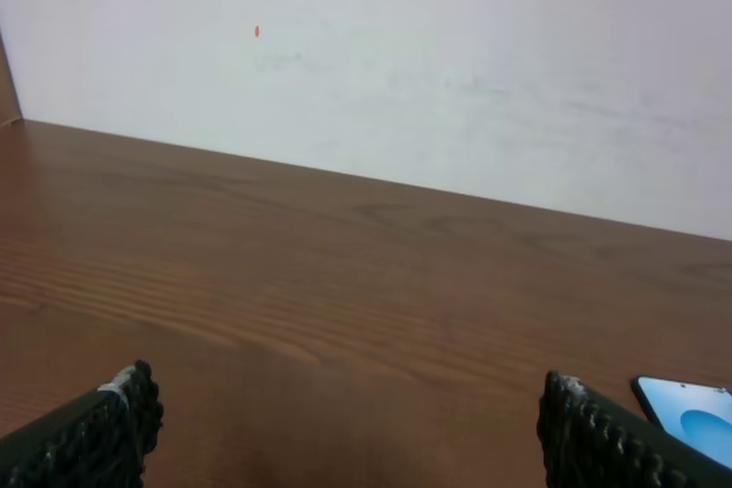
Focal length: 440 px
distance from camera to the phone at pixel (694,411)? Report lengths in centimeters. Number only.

31.6

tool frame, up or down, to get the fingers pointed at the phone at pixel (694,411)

down

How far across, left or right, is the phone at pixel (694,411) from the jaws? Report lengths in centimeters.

right by 24.8

